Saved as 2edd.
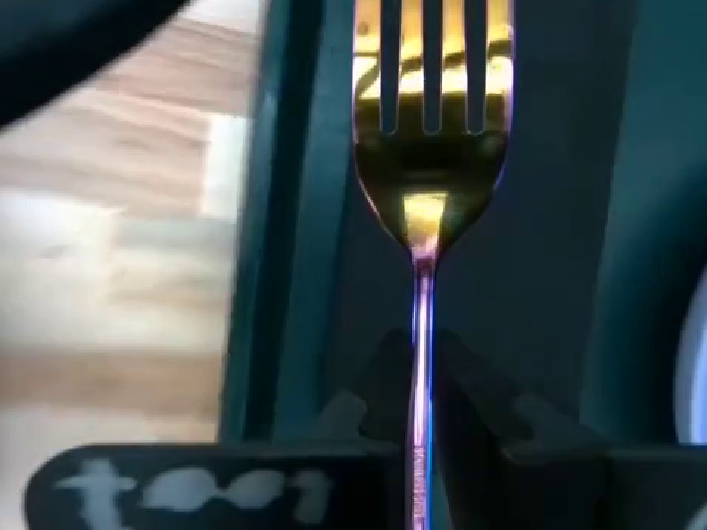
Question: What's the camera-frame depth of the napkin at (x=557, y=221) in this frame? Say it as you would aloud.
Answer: Nine inches.

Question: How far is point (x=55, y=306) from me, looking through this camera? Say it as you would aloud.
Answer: Eight inches.

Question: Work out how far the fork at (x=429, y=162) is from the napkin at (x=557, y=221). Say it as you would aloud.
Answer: Six inches.

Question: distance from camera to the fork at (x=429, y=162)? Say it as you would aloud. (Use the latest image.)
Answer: Four inches.

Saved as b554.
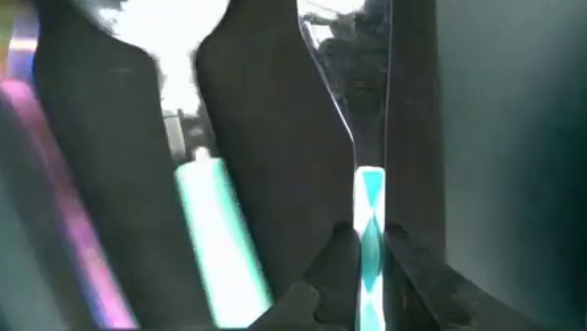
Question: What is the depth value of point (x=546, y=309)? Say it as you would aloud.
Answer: Six inches.

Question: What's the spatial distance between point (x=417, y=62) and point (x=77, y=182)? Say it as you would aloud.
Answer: Four inches.

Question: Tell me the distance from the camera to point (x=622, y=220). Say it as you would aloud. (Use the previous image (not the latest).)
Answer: Nine inches.

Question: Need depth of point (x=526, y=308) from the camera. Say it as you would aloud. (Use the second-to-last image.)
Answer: Nine inches.

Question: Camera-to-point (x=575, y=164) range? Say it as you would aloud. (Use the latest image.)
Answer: Five inches.

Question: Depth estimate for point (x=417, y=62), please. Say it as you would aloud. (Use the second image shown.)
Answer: Five inches.

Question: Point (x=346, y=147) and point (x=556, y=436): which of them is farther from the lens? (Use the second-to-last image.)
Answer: Point (x=346, y=147).

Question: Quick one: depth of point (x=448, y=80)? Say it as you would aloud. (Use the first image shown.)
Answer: Four inches.

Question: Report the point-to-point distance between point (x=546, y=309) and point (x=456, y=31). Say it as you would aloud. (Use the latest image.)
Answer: Four inches.

